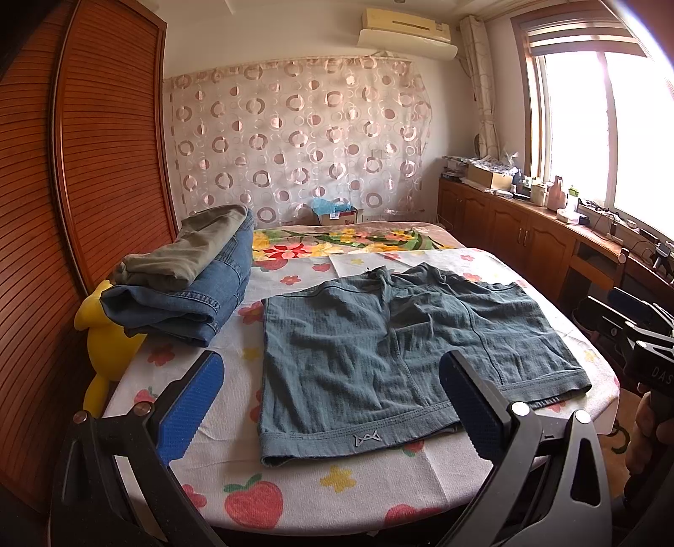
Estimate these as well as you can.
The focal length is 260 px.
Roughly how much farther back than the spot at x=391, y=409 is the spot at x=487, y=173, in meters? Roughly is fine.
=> 1.3 metres.
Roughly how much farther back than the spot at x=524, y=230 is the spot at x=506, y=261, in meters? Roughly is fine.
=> 0.2 metres.
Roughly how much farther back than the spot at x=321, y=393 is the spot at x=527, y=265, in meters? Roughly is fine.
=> 1.0 metres.
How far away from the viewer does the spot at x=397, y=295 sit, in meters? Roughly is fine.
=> 0.4 metres.
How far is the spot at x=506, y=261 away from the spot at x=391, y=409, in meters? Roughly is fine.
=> 1.7 metres.
